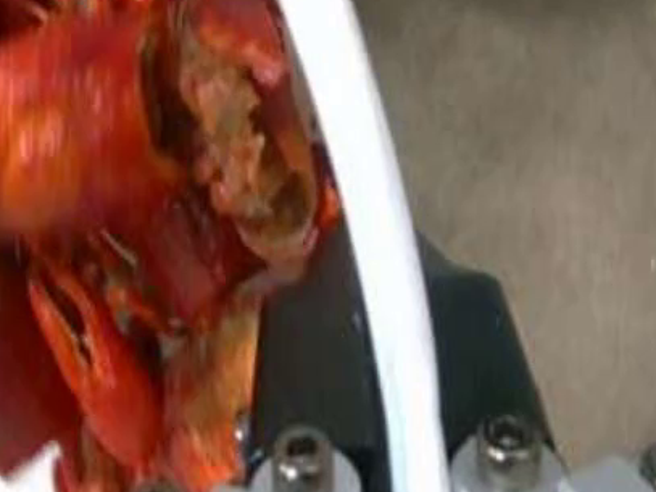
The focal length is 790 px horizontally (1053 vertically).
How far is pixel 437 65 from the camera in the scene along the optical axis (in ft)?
2.457

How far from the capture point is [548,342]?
0.720 meters

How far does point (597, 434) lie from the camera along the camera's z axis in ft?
2.308

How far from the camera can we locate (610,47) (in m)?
0.699

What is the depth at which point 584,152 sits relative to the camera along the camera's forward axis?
27.85 inches

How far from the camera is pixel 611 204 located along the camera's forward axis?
2.299 ft

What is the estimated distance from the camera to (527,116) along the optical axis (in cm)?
72.2

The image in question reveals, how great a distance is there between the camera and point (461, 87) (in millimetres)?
742
